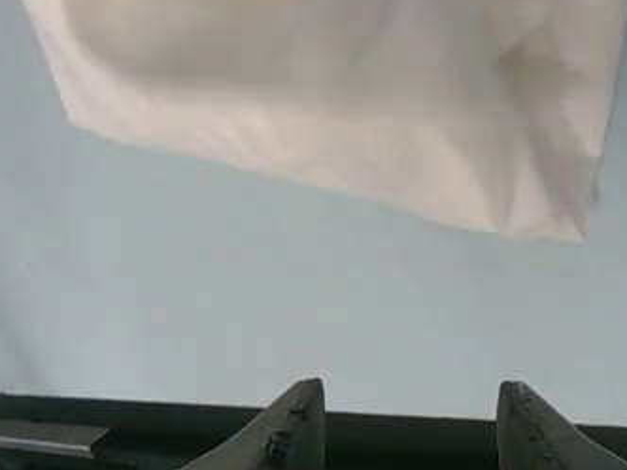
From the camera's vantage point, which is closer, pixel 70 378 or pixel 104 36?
pixel 104 36

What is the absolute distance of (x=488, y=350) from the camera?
0.304 metres

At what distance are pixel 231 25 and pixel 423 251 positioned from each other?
0.123 metres

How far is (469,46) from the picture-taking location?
22.4 centimetres

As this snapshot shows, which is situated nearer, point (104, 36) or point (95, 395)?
point (104, 36)

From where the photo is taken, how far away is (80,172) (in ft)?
1.294

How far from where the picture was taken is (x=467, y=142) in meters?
0.223

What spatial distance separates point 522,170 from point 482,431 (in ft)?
0.493

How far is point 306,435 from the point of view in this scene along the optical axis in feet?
0.410

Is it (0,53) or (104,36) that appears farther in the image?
(0,53)

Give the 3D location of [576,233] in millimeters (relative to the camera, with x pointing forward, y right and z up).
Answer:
(253, 93, 1)

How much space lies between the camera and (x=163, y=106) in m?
0.228

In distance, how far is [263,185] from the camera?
1.089 ft

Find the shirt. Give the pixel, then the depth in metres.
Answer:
(333, 23), 0.219 metres

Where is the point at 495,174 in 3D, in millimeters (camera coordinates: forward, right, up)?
(227, 57, 19)

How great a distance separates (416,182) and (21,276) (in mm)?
315

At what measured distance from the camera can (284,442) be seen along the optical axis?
0.108 metres

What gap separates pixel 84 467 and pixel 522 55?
1.435 ft
